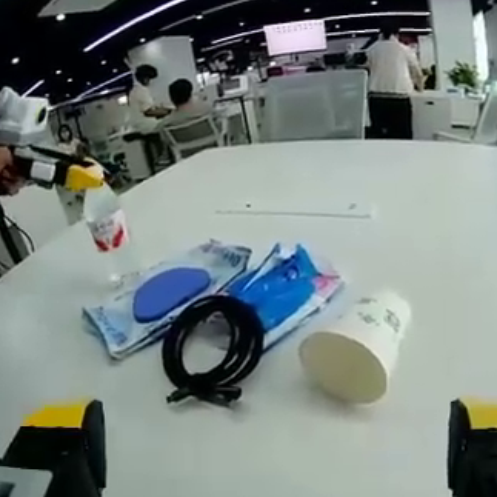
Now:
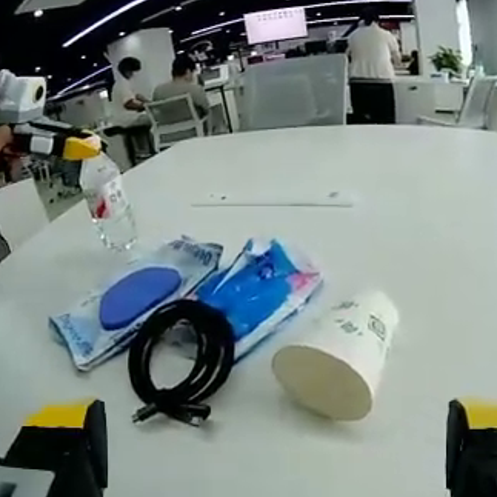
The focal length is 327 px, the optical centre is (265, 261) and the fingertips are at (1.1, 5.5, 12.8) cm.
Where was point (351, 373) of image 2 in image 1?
[371, 357]
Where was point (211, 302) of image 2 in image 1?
[242, 298]
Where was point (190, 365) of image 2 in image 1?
[222, 353]
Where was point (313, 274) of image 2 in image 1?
[334, 277]
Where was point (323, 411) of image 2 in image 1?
[343, 395]
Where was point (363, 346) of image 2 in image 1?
[381, 336]
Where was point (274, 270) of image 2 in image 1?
[299, 272]
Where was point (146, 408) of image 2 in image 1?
[179, 391]
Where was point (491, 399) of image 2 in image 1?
[493, 399]
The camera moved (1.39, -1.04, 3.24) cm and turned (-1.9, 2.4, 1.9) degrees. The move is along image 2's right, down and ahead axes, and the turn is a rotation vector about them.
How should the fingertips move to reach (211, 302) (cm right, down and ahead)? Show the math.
In image 1: (242, 298)
Lens distortion: small
Without the rotation = (242, 298) rotated by (1.9, -2.4, -1.9) degrees = (229, 288)
Parallax in x = 229 − 211 = 18 px
Pixels from centre = 229 − 265 = -36 px
Depth = (focal length × move right − pixels from centre × move ahead) ÷ parallax = (327 × 1.39 − (-36) × 3.24) ÷ 18 = (454.53 − (-116.64)) ÷ 18 = 571.17 ÷ 18 = 31.7 cm
Right of the camera = (x − centre x) × depth ÷ focal length = (211 − 265) × 31.7 ÷ 327 = -5.2 cm
Down from the camera = (y − centre y) × depth ÷ focal length = (302 − 261) × 31.7 ÷ 327 = 4.0 cm
From the fingertips = (right, down, depth) − fingertips = (-5.2, 4.0, 31.7) − (1.1, 5.5, 12.8) = (-6.3, -1.5, 18.9) cm
Between the fingers? no
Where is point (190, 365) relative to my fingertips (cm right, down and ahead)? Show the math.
In image 1: (222, 353)
Lens distortion: too large to triangulate
Estimated depth ≈ 28.3 cm
Right of the camera ≈ -6.9 cm
Down from the camera ≈ 9.5 cm
From the fingertips = (right, down, depth) − fingertips = (-6.9, 9.5, 28.3) − (1.1, 5.5, 12.8) = (-8.0, 4.0, 15.5) cm
Between the fingers? no
